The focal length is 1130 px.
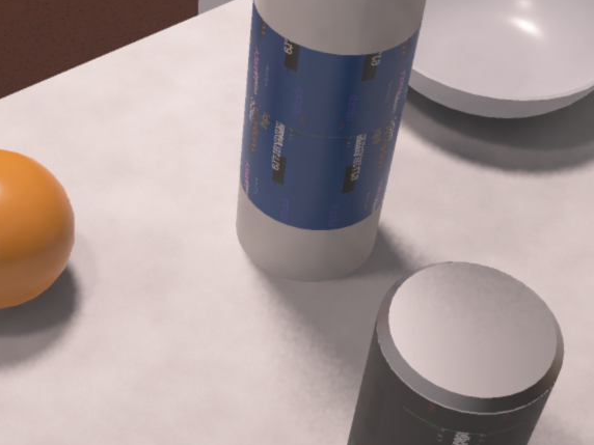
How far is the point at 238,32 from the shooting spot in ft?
2.376

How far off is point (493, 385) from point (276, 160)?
0.168 meters

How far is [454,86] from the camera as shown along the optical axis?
0.636m

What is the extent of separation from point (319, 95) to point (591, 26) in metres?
0.293

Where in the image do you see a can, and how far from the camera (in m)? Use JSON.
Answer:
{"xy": [450, 398], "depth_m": 0.413}

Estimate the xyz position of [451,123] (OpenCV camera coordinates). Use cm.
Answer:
(9.4, -6.0, 68.3)

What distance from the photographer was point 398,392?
1.398 ft

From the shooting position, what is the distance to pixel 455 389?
41.4 centimetres

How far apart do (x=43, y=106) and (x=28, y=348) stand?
6.86 inches

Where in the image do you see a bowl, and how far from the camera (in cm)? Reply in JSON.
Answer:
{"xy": [512, 31], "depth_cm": 74.4}

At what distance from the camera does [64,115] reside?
0.656 metres

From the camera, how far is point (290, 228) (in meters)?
0.560

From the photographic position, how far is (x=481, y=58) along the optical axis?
0.723 m

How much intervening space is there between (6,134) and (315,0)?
252 mm

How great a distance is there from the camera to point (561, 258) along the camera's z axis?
2.018 ft

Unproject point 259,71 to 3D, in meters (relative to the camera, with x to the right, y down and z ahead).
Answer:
(-0.017, -0.068, 0.509)
